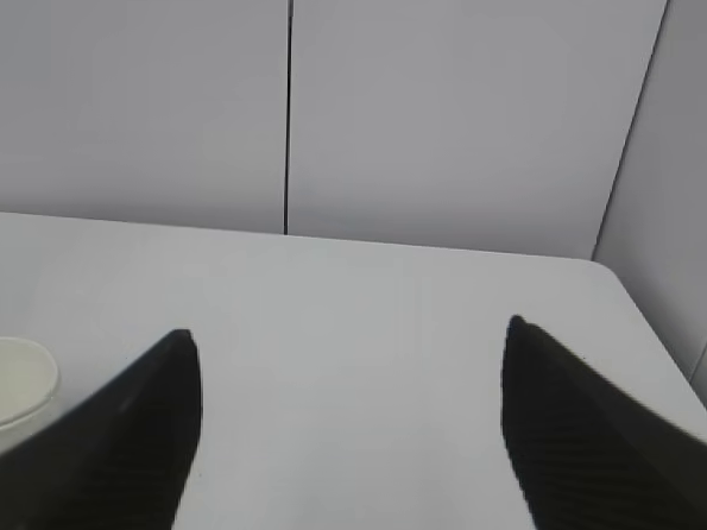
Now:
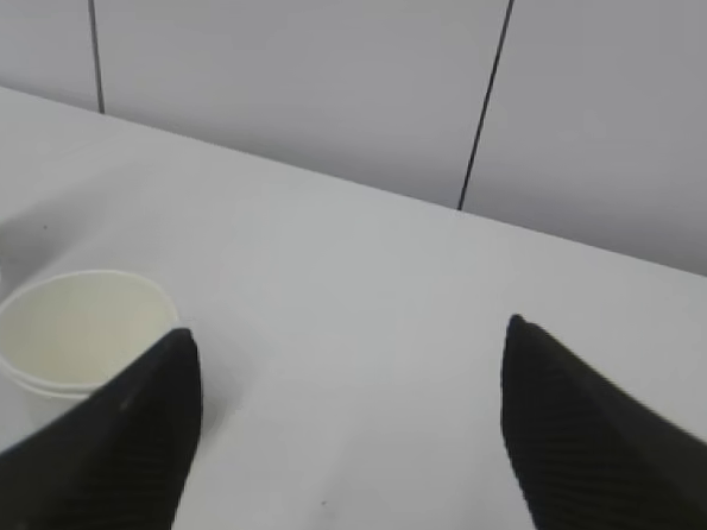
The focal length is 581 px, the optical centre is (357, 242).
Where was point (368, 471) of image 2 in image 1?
[231, 444]
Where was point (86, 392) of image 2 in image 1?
[0, 425]
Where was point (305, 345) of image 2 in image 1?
hidden
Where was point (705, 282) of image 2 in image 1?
[471, 255]
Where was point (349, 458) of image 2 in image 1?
[215, 439]
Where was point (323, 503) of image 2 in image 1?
[199, 474]
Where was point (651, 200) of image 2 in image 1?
[426, 200]
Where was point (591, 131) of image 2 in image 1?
[371, 155]
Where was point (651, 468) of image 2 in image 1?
on the gripper
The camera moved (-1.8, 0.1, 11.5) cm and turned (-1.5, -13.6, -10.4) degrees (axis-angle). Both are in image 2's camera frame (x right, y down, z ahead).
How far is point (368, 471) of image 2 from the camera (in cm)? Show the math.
In image 1: (231, 444)
Lens distortion: small
Without the rotation = (231, 444) rotated by (1.5, 13.6, 10.4) degrees = (339, 409)
Shift in y = 409 - 471 = -62 px
Pixels from centre = 409 - 242 = 167 px
Depth = (focal length × move down - pixels from centre × move ahead) / shift = (581 × 0.1 - 167 × 11.5) / (-62) = (58.1 - 1920.5) / (-62) = -1862.4 / (-62) = 30.0 cm
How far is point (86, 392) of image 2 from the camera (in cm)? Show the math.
In image 1: (0, 425)
Lens distortion: small
Without the rotation = (0, 425) rotated by (1.5, 13.6, 10.4) degrees = (148, 342)
Shift in x = 148 - 86 = 62 px
Pixels from centre = 148 - 357 = -209 px
Depth = (focal length × move right - pixels from centre × move ahead) / shift = (581 × (-1.8) - (-209) × 11.5) / 62 = (-1045.8 - (-2403.5)) / 62 = 1357.7 / 62 = 21.9 cm
